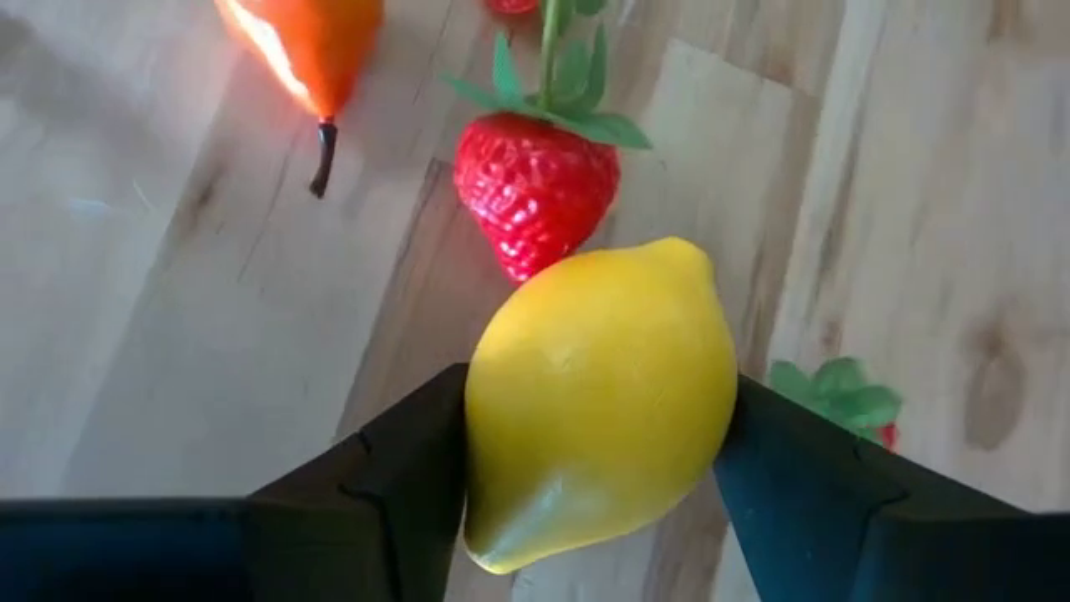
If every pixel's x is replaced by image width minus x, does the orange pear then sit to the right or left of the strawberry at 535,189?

Right.

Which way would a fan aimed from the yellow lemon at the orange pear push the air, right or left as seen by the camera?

Left.

